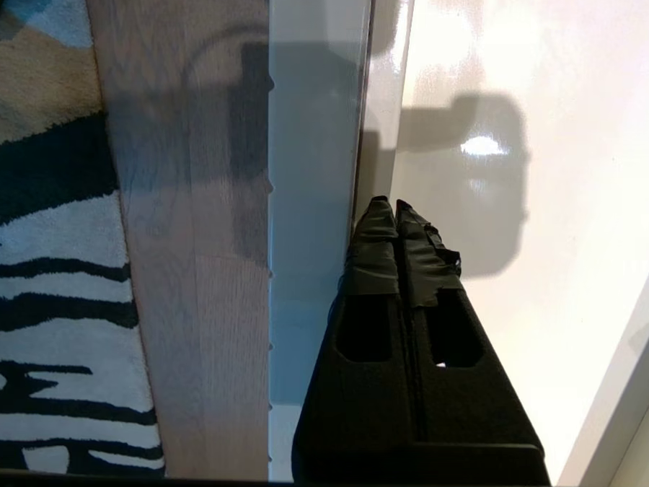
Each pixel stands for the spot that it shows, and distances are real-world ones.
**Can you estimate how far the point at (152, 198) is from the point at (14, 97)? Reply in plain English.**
A straight line from the point at (14, 97) to the point at (152, 198) would be 17.4 cm long.

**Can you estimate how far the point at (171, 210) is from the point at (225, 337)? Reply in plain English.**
A straight line from the point at (225, 337) to the point at (171, 210) would be 19.7 cm long.

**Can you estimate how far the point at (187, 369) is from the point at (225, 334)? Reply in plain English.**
A straight line from the point at (225, 334) to the point at (187, 369) would be 8.8 cm long.

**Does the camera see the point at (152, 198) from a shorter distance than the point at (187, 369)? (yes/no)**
Yes.

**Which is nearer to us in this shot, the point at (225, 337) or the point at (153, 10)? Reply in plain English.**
Comparing how far the point at (225, 337) and the point at (153, 10) are from the camera, the nearer is the point at (153, 10).

